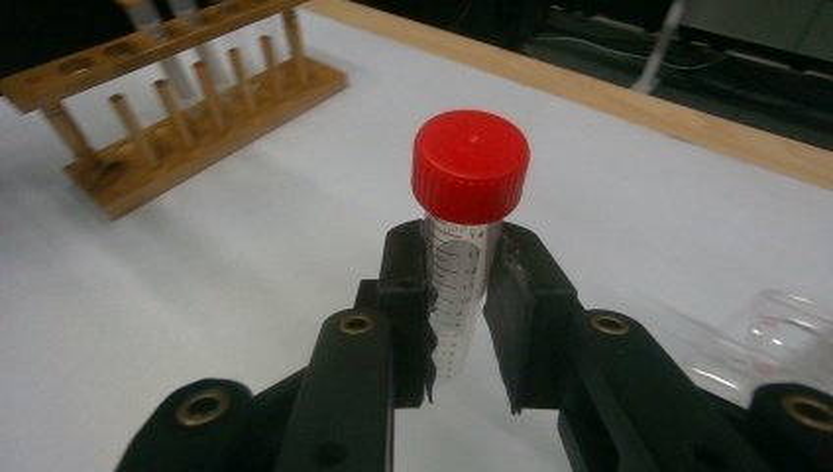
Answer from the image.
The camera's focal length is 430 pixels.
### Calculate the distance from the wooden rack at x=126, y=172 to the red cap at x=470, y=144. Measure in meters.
Best guess: 0.343 m.

